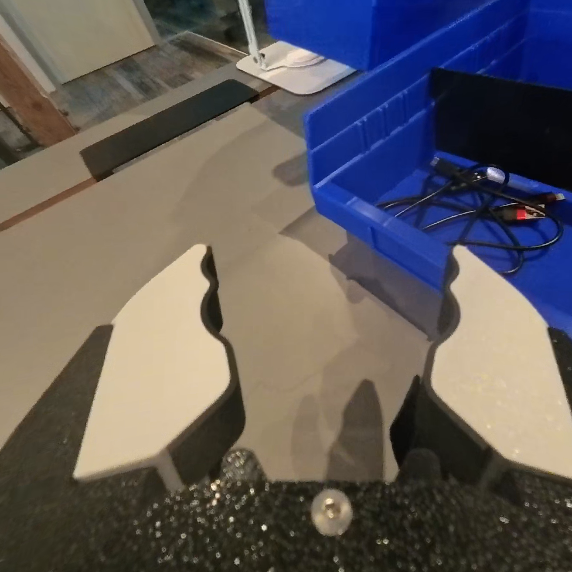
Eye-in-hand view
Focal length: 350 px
What is the direct line distance between the grey table @ column 90, row 257 and the blue bin @ column 385, row 225? -> ~294 mm.
How much farther off is the white stand @ column 294, row 71 than the black divider @ column 566, row 130? -> ~301 mm.
How far away from the viewer does the spot at pixel column 514, row 231 sit? -> ~245 mm.
Depth reading at the black strip @ column 167, row 126? -> ~513 mm.
Is it the grey table @ column 90, row 257 or the blue bin @ column 385, row 225 that's farther from the camera? -> The grey table.
